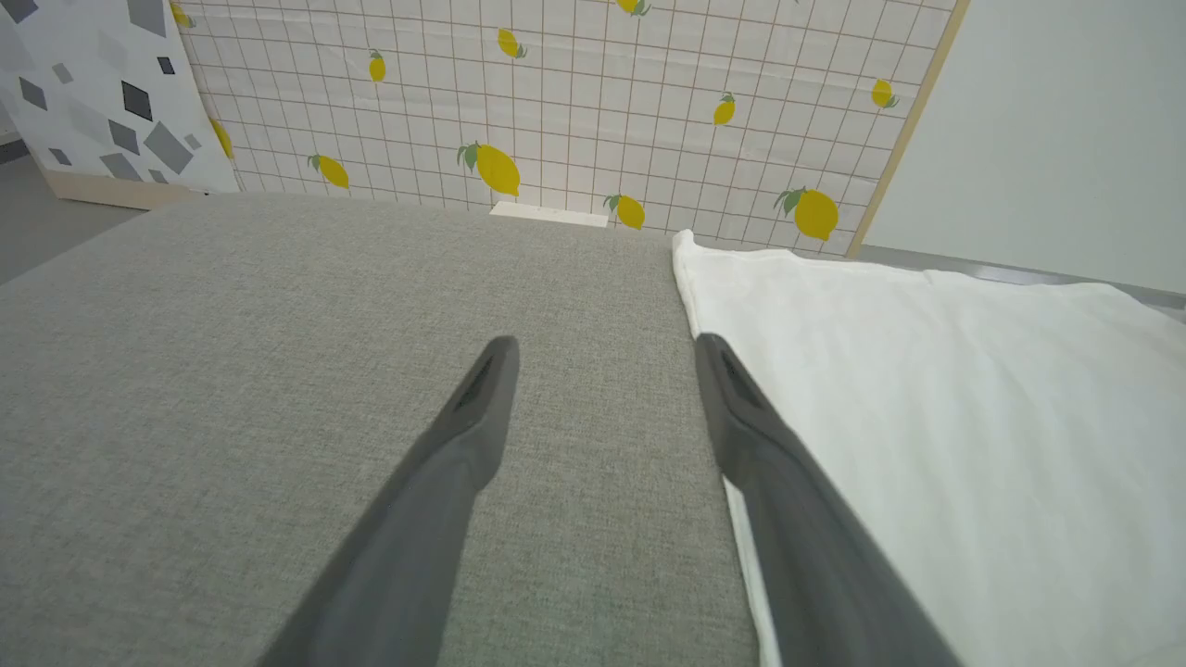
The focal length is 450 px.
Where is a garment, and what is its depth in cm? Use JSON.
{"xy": [945, 387], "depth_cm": 22.9}
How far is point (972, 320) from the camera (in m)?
0.287
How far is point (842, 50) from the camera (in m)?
0.668
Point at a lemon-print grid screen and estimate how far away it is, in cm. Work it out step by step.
Pixel: (556, 102)
Edge pixels: (224, 128), (913, 128)
Size in the image = 913 − 224 = 689 px
Physical size ≈ 127.3 cm
Depth = focal length × physical size / size in the image = 450 × 127.3 / 689 = 83.1 cm
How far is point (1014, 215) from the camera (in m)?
0.937
